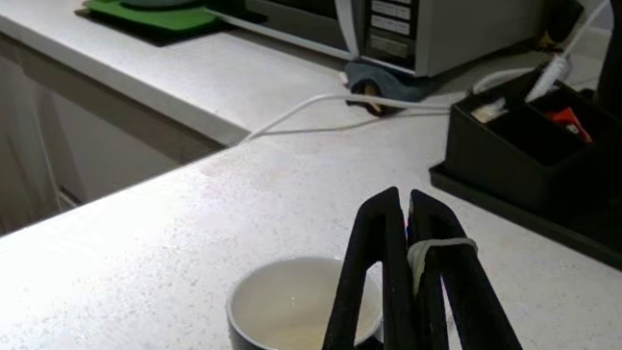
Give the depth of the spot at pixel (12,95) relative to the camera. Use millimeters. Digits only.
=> 1489
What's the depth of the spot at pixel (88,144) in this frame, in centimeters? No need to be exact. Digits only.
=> 126
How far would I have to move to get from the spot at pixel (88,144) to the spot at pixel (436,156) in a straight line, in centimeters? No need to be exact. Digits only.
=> 79
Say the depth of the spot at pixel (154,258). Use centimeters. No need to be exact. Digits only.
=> 56
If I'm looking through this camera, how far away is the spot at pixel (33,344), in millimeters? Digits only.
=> 470
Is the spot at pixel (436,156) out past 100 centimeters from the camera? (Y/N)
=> N
